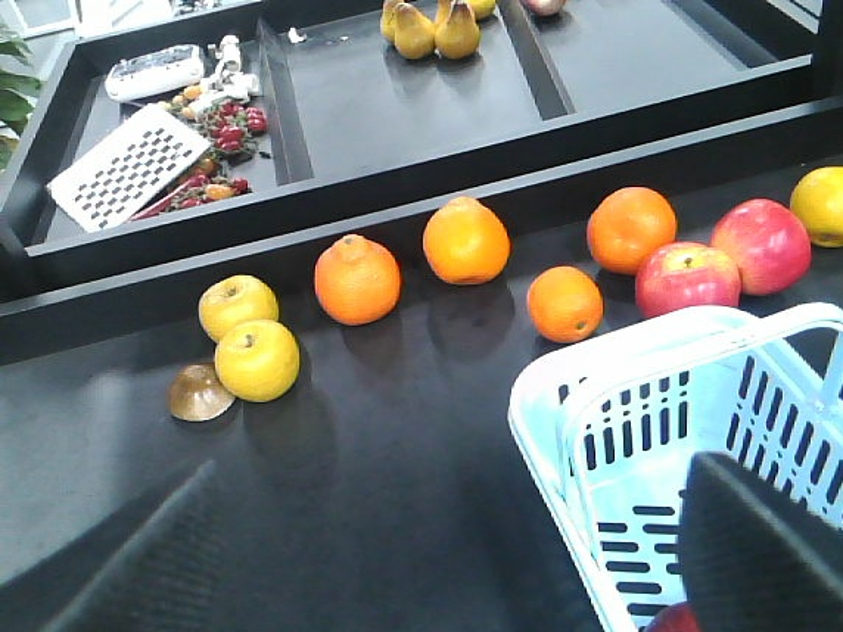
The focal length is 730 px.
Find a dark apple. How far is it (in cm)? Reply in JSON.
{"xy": [686, 273], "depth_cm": 66.1}
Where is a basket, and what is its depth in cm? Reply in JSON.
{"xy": [634, 427], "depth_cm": 58.5}
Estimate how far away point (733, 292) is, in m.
0.663
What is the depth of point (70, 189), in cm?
106.9
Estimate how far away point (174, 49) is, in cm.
131.3
